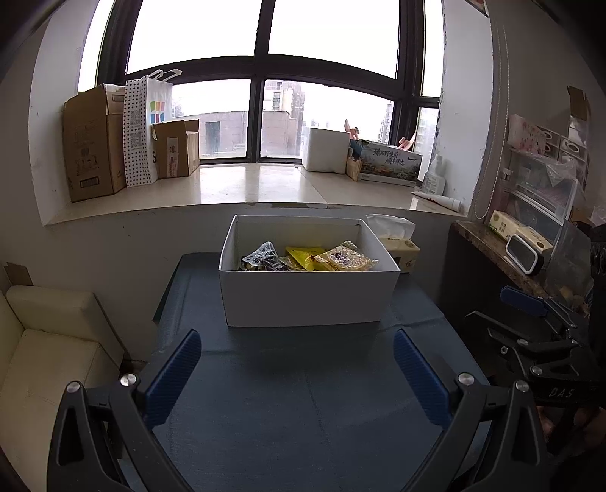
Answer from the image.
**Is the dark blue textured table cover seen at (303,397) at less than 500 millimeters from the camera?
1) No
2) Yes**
2)

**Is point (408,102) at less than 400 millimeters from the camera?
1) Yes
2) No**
2)

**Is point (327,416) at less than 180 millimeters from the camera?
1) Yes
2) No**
2)

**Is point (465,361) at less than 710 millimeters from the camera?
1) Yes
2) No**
1)

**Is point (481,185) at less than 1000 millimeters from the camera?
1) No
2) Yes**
2)

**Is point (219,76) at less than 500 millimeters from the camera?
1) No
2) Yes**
1)

